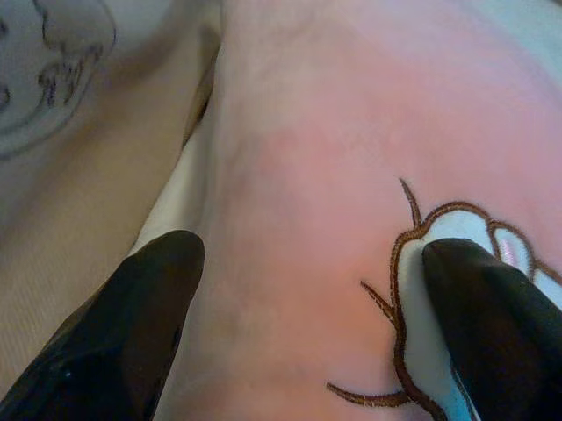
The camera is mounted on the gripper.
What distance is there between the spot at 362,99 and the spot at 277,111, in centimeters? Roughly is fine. About 3 centimeters.
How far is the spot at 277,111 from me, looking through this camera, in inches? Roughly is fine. About 5 inches.
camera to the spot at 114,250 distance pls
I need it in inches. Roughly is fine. About 8 inches.
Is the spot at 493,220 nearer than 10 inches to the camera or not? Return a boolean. True
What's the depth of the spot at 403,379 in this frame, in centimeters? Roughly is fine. About 9 centimeters.
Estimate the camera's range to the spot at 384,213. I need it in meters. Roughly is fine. About 0.11 meters.
